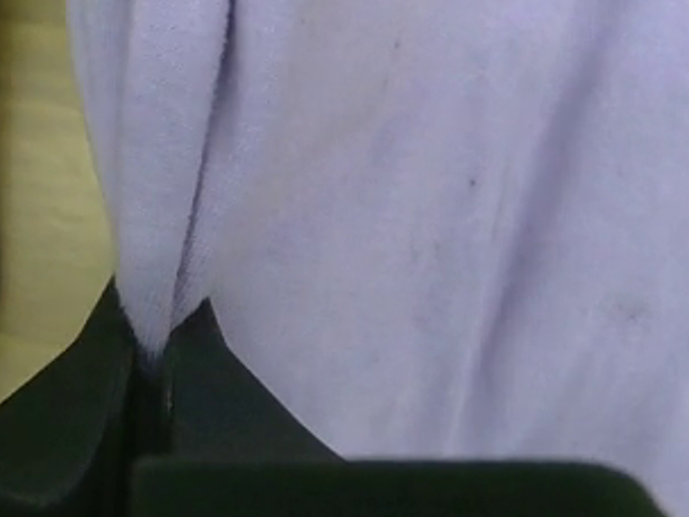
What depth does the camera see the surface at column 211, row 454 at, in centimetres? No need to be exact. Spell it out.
eight centimetres
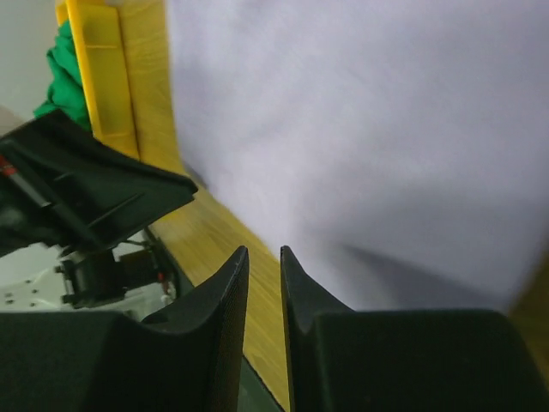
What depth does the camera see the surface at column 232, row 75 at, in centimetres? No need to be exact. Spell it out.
twenty-three centimetres
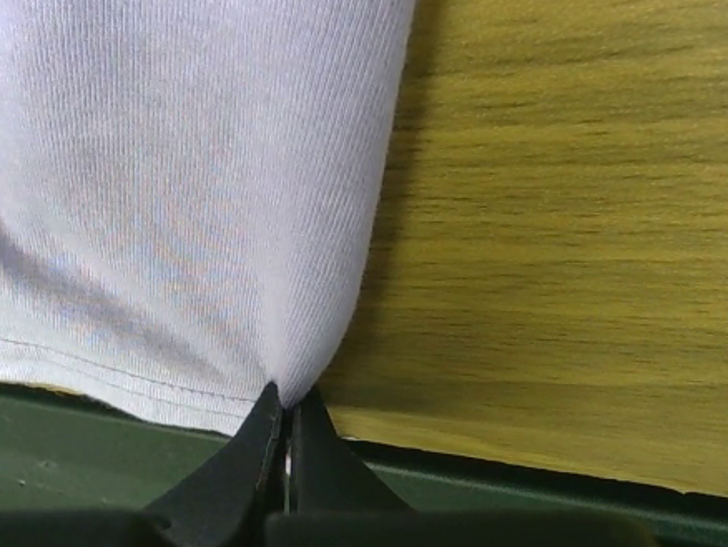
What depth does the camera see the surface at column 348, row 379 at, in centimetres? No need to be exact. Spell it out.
fourteen centimetres
